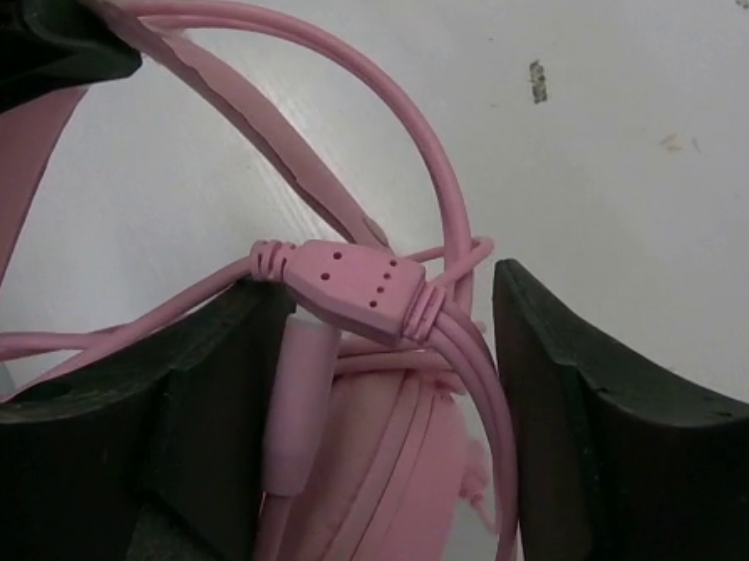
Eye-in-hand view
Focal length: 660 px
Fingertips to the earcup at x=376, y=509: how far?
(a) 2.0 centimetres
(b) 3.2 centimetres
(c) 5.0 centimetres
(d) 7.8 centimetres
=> (c)
